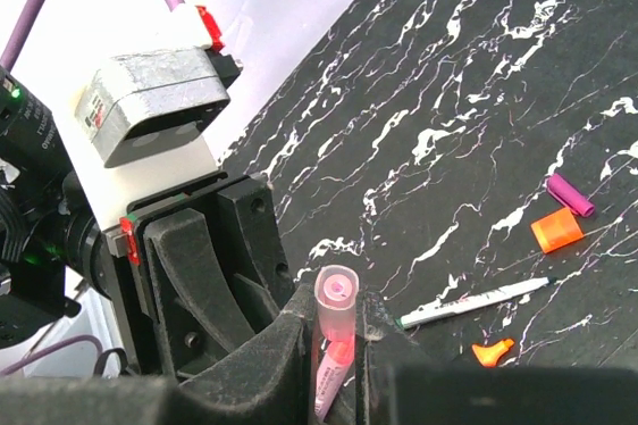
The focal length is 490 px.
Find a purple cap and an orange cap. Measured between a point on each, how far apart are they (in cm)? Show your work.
Purple cap: at (571, 197), depth ≈ 37.3 cm
Orange cap: at (559, 231), depth ≈ 36.6 cm
Difference in the image plane ≈ 2.9 cm
Depth difference = 37.3 - 36.6 = 0.7 cm
Distance = sqrt(difference in the image plane^2 + depth difference^2) = sqrt(2.9^2 + 0.7^2) = 3.0 cm
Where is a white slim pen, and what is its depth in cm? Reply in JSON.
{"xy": [478, 301], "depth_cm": 38.6}
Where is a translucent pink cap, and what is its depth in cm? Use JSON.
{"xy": [335, 298], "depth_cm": 13.8}
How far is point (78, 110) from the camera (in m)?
0.17
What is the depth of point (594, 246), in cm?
36.2
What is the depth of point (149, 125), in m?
0.17
